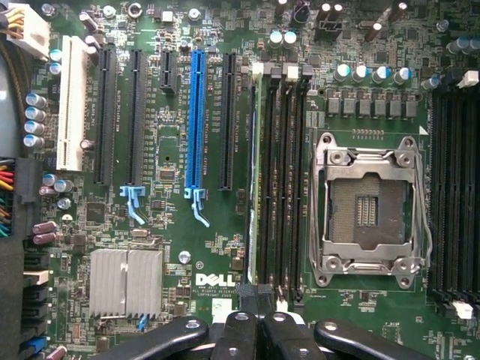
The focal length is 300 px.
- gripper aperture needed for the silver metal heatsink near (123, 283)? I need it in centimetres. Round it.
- Approx. 5 cm.
